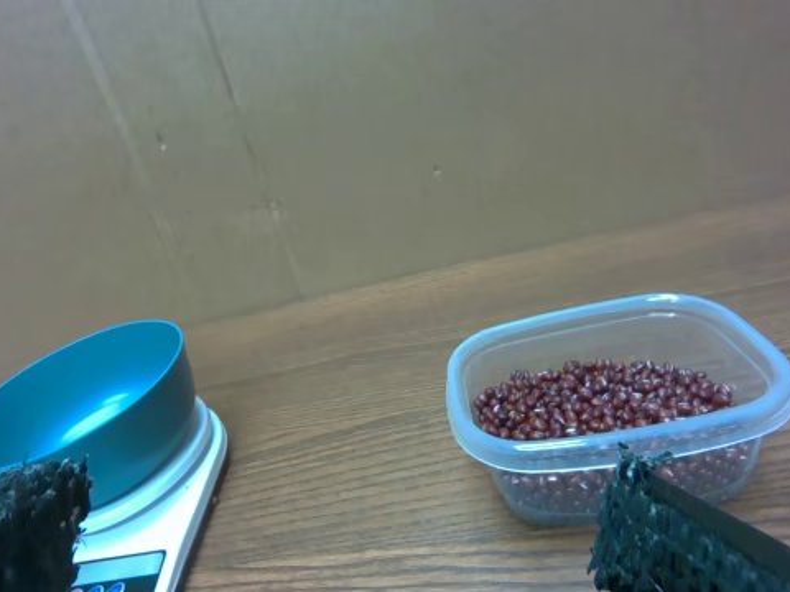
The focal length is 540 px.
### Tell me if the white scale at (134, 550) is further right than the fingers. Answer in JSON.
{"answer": false}

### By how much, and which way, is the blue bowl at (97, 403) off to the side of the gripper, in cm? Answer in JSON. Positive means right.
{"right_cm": -21.4}

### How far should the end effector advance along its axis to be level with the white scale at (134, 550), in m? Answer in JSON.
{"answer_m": 0.161}

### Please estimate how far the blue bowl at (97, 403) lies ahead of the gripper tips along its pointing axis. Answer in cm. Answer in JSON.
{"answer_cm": 29.8}

